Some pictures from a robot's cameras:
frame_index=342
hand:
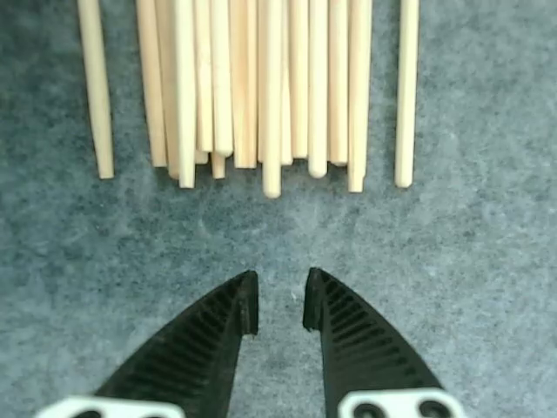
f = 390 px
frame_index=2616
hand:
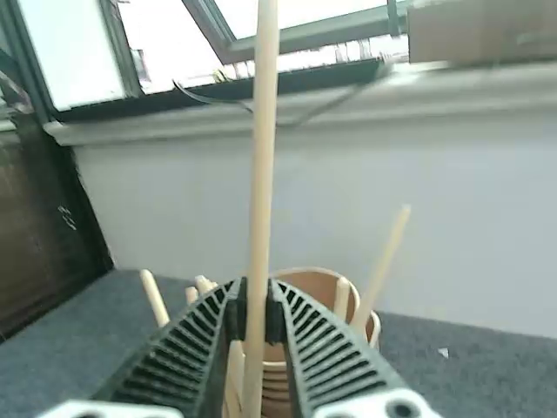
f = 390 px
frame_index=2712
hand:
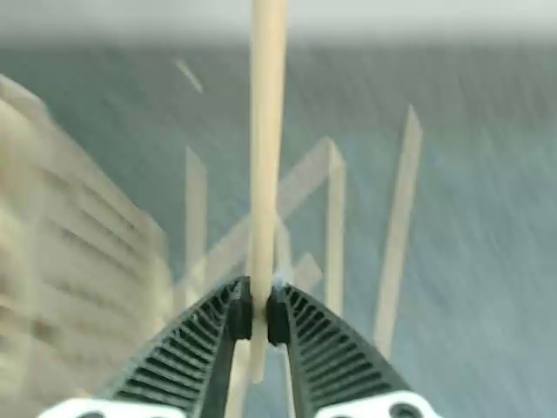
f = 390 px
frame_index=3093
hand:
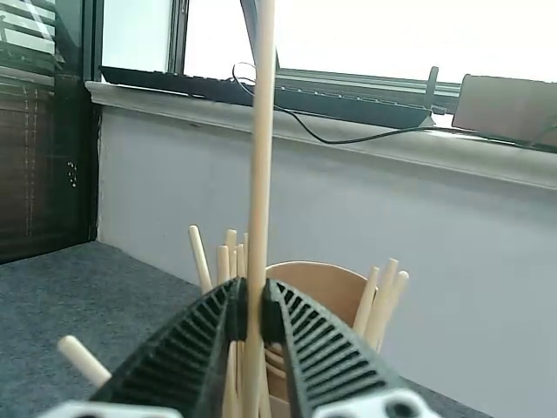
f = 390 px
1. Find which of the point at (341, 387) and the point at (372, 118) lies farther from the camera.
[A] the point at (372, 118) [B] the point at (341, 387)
A
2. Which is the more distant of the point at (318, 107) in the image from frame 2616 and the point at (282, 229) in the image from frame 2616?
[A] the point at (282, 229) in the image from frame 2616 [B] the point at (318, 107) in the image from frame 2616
A
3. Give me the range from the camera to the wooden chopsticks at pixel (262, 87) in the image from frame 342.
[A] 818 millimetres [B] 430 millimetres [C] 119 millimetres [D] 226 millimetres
C
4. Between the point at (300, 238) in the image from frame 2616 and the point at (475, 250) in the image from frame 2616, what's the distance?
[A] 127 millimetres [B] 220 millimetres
B
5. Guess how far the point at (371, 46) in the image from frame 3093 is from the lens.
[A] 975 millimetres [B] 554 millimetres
B
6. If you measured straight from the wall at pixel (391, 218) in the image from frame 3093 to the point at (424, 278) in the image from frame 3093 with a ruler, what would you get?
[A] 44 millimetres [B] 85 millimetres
B
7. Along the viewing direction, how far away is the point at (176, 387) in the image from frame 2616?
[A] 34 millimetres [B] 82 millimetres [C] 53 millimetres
B
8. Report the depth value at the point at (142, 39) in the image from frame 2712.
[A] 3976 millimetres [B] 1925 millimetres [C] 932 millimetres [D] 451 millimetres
D
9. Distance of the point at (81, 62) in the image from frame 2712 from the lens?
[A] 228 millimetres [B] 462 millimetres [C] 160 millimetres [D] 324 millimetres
B
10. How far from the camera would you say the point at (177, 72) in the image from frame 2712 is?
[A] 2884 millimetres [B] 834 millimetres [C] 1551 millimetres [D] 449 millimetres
D
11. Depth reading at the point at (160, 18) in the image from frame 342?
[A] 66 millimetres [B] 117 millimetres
B
